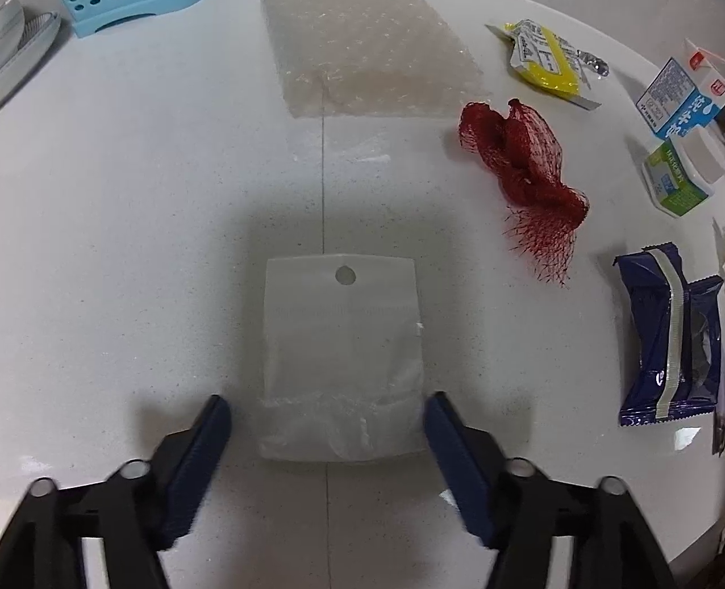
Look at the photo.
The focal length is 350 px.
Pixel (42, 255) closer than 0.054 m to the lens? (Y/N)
N

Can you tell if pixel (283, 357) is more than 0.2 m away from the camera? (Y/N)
N

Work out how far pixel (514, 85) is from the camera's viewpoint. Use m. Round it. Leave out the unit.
0.19

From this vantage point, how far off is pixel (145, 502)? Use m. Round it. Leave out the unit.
0.06

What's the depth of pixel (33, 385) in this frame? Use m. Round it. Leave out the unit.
0.11

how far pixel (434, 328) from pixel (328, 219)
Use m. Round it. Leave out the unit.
0.06

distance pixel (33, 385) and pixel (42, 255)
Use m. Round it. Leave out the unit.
0.07

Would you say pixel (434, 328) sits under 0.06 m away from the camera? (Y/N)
N

